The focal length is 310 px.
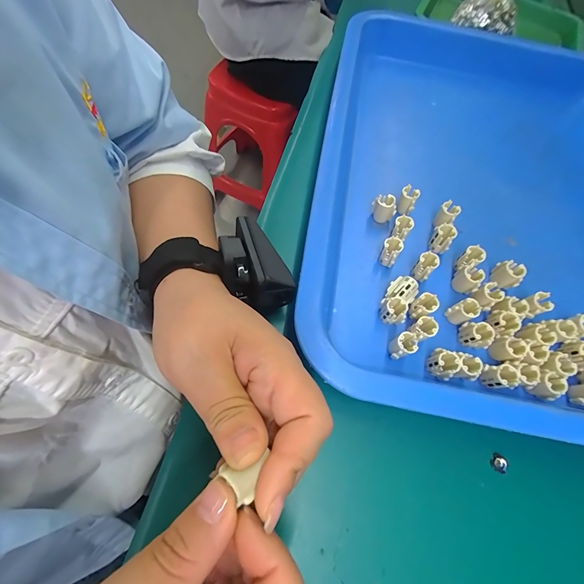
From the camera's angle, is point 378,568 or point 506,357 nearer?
point 378,568

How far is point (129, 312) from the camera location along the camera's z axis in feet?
0.657

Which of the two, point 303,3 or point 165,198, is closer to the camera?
point 165,198

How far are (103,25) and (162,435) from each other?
0.989ft

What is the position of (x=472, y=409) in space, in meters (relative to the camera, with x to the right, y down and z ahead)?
(0.101, 0.066, 0.173)

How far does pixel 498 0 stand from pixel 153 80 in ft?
1.434

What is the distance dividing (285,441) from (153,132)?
0.251 metres

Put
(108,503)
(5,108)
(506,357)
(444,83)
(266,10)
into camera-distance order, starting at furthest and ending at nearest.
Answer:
1. (266,10)
2. (444,83)
3. (108,503)
4. (506,357)
5. (5,108)

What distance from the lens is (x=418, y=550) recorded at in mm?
174

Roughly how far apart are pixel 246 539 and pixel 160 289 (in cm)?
13.1

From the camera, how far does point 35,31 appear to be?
0.148 m

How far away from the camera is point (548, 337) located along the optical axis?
21.1cm

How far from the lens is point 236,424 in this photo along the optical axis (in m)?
0.130

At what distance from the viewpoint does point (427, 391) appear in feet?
0.570

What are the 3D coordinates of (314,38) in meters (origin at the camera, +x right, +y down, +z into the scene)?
(0.053, -0.589, 0.717)

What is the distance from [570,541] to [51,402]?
1.024ft

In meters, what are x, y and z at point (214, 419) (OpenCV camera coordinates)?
(-0.034, 0.055, 0.134)

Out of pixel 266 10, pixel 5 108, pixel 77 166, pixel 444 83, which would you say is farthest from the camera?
pixel 266 10

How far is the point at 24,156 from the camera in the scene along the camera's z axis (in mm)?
142

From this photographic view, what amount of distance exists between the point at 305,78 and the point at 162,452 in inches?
33.41

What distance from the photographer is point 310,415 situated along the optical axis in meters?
0.126

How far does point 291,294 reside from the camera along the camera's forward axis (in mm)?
200

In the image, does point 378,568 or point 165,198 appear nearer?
point 378,568
